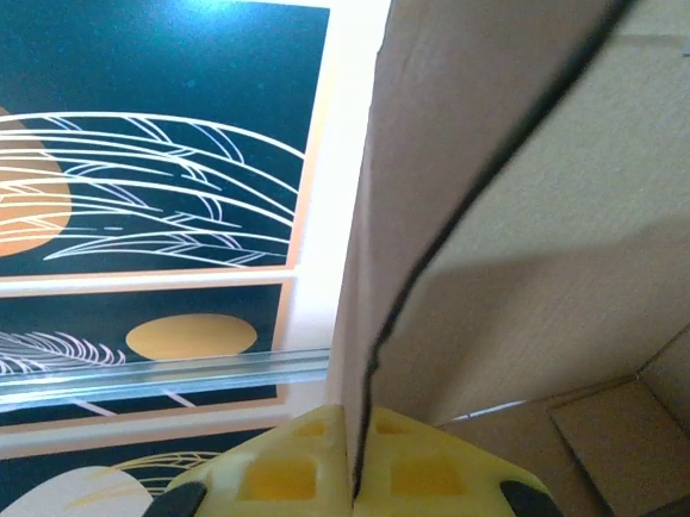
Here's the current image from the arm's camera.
The point at (169, 285) to the metal rail at (137, 374), how far? Answer: about 247 millimeters
Distance of the point at (151, 228) from the lens? Answer: about 449 millimeters
How far from the point at (155, 434) is the point at (151, 228)? Answer: about 390 millimeters
